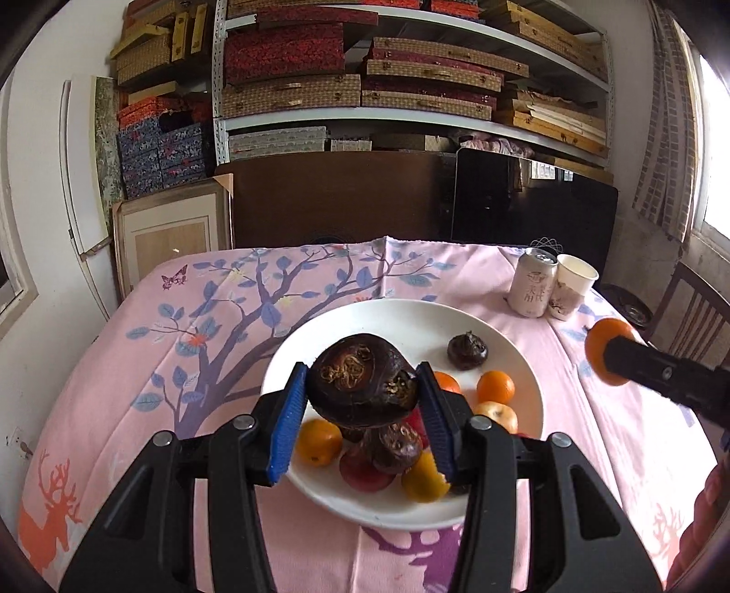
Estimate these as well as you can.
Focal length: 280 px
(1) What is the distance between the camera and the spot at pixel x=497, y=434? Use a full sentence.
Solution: Looking through the camera, the spot at pixel x=497, y=434 is about 6.9 centimetres away.
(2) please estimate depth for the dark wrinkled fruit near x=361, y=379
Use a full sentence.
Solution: Seen from the camera, the dark wrinkled fruit near x=361, y=379 lies at a depth of 10.7 centimetres.
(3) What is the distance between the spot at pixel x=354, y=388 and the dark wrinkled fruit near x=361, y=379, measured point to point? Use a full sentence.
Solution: In the real scene, the spot at pixel x=354, y=388 and the dark wrinkled fruit near x=361, y=379 are separated by 0.5 centimetres, point to point.
